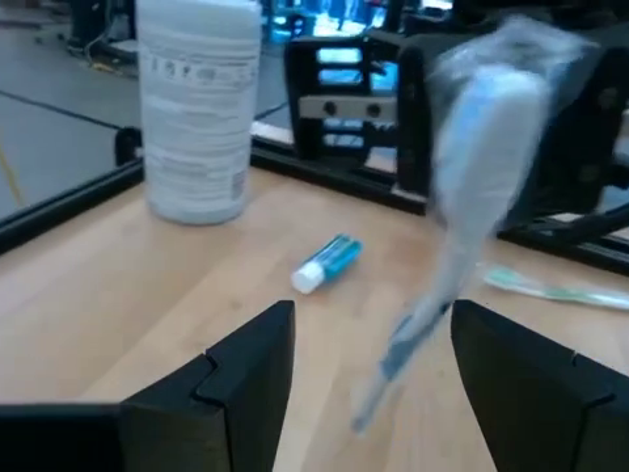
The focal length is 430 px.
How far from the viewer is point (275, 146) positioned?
2.043 ft

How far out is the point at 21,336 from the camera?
0.296 m

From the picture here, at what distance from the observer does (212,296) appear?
1.173 ft

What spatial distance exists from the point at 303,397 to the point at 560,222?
1.361ft

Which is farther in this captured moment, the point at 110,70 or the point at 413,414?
the point at 110,70

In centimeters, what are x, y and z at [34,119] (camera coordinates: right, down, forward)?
(-173.8, -72.1, 270.1)

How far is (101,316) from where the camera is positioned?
32.2 cm

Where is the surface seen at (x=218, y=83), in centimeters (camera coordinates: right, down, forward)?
(-8.4, -13.3, 37.4)

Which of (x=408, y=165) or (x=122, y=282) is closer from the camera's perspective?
(x=408, y=165)

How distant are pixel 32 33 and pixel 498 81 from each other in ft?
18.390

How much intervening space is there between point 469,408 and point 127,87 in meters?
3.854

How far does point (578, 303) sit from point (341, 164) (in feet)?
1.181

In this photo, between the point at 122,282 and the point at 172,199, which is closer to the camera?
the point at 122,282

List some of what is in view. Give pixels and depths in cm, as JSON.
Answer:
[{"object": "hanging brush", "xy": [460, 224], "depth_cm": 9.4}, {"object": "small blue tube", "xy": [328, 260], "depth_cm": 39.3}]

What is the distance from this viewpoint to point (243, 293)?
368 millimetres

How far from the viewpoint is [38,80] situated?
332.5cm

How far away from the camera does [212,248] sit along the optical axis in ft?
1.366

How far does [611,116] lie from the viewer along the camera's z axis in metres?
0.126
